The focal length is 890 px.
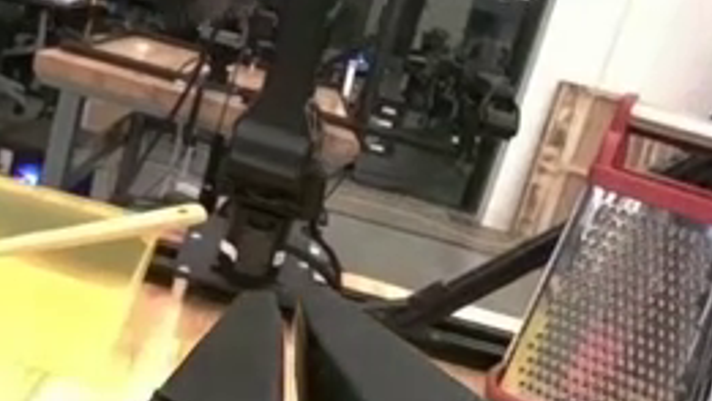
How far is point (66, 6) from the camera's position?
3378 millimetres

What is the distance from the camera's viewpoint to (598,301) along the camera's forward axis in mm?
713

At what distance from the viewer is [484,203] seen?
4.738 meters

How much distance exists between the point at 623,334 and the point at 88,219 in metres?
0.436

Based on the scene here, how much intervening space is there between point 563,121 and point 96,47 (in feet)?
9.447

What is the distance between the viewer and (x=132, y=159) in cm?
282.3

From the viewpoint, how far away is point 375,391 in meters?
0.078

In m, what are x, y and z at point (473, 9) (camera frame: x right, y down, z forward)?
(0.588, -0.995, 4.718)

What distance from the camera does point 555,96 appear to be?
4.592 metres

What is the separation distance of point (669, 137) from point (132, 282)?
425 millimetres

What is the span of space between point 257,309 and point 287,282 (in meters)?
0.694

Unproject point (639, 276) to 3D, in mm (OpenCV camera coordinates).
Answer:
(208, 57, 705)

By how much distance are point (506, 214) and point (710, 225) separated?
4.111 meters

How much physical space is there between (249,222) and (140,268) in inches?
5.02

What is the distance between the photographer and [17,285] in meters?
0.661

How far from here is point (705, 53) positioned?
4.475 m

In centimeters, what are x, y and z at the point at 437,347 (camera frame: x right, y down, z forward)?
(6.9, 13.1, 81.5)

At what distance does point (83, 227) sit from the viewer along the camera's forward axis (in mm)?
672
